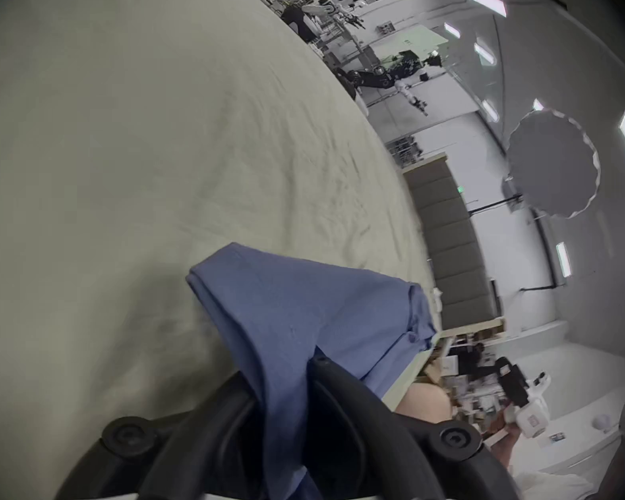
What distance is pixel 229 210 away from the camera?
0.166 metres

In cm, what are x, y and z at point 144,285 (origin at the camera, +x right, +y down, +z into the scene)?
(-9.1, 2.0, 10.0)

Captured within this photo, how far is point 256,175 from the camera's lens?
0.205 m

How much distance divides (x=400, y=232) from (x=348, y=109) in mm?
501

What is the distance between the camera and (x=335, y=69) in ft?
7.338

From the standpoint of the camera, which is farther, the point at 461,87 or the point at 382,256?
the point at 461,87

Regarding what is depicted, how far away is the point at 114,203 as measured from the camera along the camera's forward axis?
9.3 cm

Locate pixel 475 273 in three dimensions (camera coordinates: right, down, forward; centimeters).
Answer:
(98.2, 13.6, 113.1)

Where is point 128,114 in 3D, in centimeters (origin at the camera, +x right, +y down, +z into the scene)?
(-12.8, -9.7, 10.4)

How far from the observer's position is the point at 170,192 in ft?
0.415

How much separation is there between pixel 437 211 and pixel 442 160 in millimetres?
408

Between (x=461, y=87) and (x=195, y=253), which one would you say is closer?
(x=195, y=253)

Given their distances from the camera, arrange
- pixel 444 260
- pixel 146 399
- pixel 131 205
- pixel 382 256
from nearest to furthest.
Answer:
pixel 146 399
pixel 131 205
pixel 382 256
pixel 444 260

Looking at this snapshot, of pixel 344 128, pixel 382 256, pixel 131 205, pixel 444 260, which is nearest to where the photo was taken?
pixel 131 205

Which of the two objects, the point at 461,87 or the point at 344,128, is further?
the point at 461,87

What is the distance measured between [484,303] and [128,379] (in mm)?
1495

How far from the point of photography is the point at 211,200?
0.155 meters

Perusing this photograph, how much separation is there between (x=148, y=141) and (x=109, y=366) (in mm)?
143

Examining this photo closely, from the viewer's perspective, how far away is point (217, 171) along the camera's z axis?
0.544 feet

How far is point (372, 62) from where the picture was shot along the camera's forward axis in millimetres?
2744

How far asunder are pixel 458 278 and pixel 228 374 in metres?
1.420

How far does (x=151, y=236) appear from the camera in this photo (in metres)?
0.110

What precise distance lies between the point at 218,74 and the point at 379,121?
360.7cm
